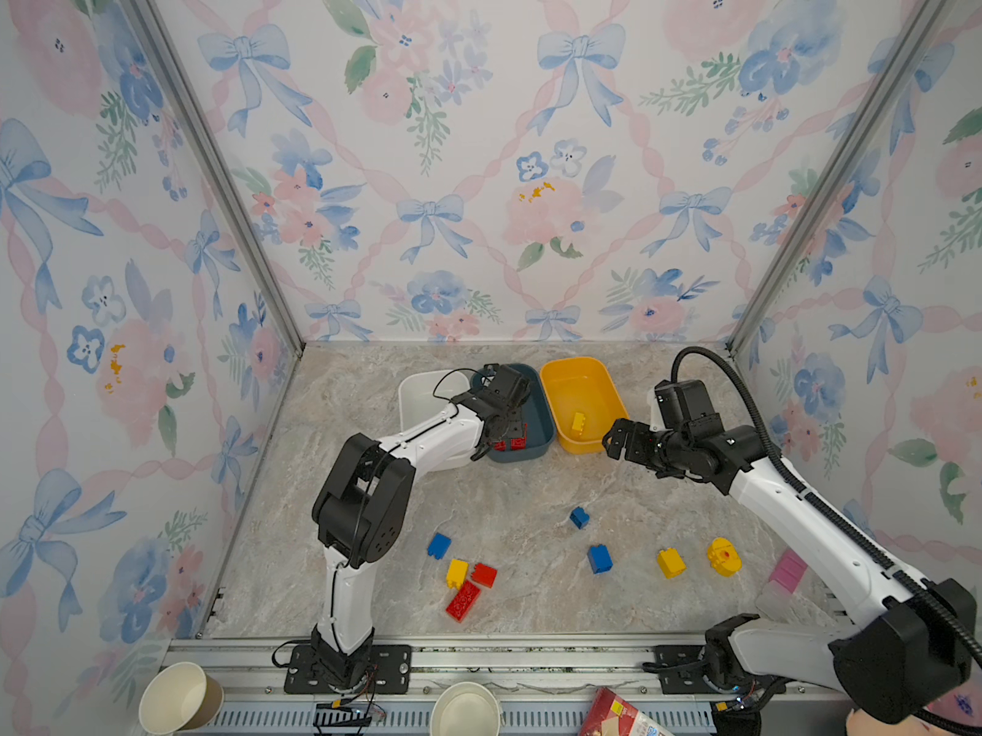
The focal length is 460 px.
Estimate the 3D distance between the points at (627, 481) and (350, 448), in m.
0.65
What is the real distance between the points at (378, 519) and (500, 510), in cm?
46.0
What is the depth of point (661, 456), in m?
0.69
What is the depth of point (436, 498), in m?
0.95
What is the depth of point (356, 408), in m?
1.10
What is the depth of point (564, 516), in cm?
93.0
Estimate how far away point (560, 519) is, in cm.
92.4
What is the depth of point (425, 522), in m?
0.92
